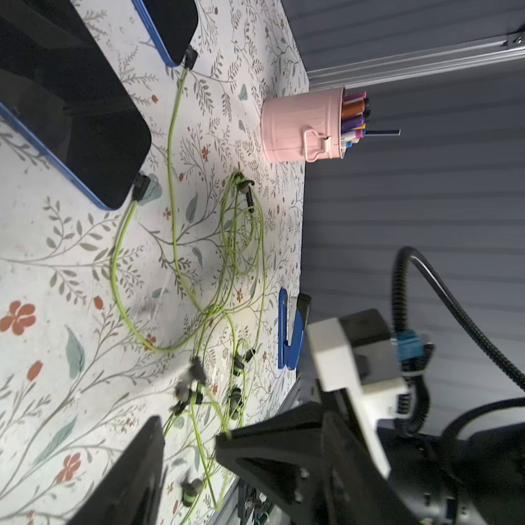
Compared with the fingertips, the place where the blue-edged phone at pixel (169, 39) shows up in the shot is higher.
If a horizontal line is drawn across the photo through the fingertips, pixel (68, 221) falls above it.
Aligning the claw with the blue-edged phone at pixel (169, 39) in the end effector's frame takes 5.6 cm to the left and 13.0 cm up.
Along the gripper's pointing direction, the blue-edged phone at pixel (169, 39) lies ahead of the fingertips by 21.9 cm.
